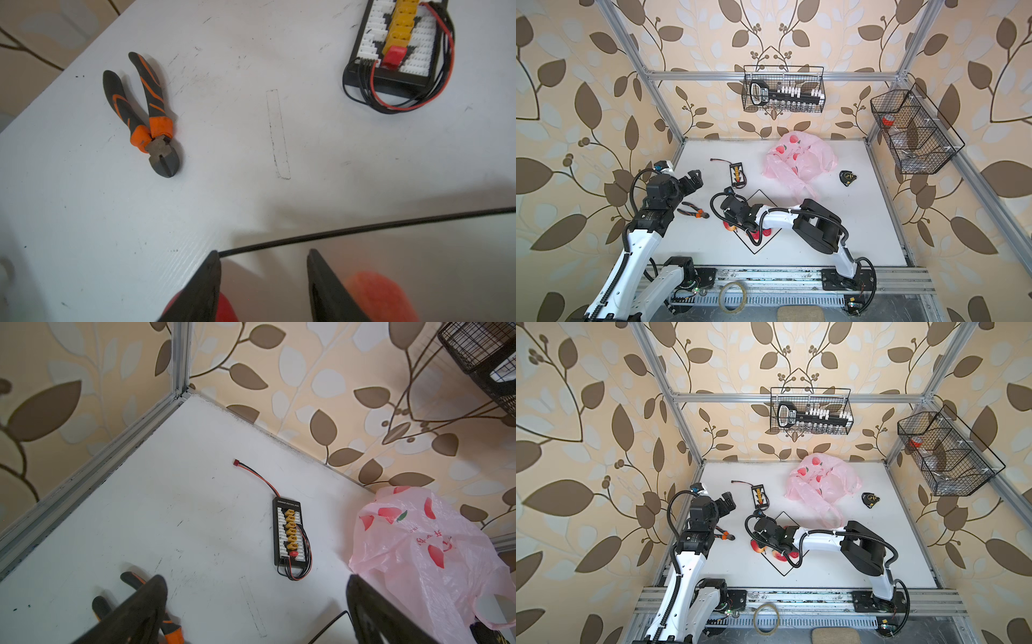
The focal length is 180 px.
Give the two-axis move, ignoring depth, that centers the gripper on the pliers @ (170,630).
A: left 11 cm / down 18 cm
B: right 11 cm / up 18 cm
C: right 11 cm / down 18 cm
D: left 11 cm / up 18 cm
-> A
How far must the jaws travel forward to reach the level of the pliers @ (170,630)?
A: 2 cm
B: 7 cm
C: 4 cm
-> B
